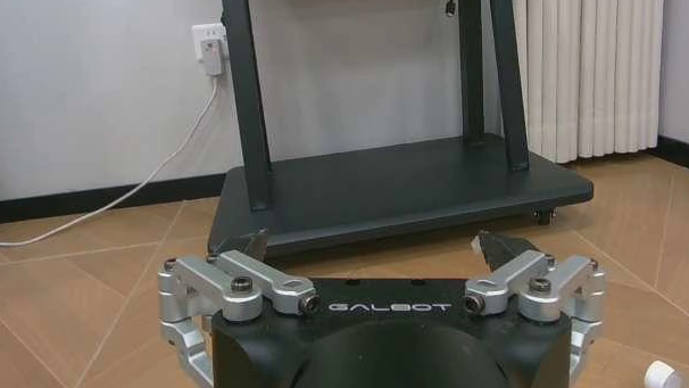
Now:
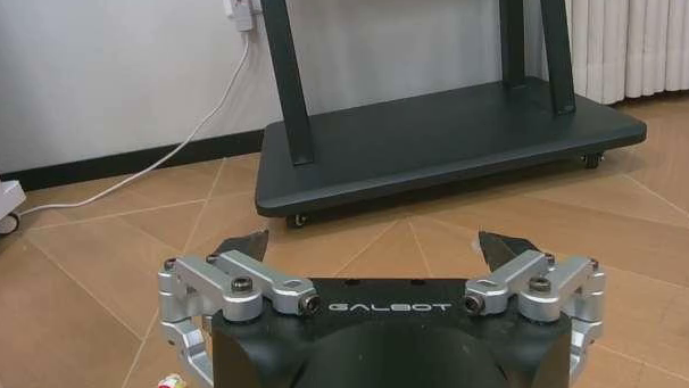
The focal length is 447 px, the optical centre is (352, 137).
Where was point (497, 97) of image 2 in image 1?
[456, 152]
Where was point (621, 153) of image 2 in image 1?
[571, 210]
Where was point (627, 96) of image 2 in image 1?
[579, 155]
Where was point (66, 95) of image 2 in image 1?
[23, 128]
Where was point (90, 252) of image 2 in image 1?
[27, 295]
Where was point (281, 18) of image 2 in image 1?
[247, 65]
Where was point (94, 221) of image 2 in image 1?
[37, 262]
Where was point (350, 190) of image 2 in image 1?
[305, 238]
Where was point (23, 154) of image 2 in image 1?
out of view
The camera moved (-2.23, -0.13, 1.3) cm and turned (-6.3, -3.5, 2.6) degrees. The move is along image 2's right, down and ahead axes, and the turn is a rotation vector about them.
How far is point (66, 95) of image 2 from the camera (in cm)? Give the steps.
In image 1: (23, 128)
Lens distortion: small
With the camera's turn undone = (23, 128) rotated by (6.3, 3.5, -2.6) degrees = (60, 94)
Disparity in x = 60 - 66 = -6 px, too small to triangulate
Estimated depth ≈ 109.4 cm
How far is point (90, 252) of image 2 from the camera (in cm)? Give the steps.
In image 1: (27, 295)
Lens distortion: small
With the camera's turn undone = (27, 295) rotated by (6.3, 3.5, -2.6) degrees = (82, 249)
Disparity in x = 82 - 90 = -8 px, too small to triangulate
Estimated depth ≈ 82.5 cm
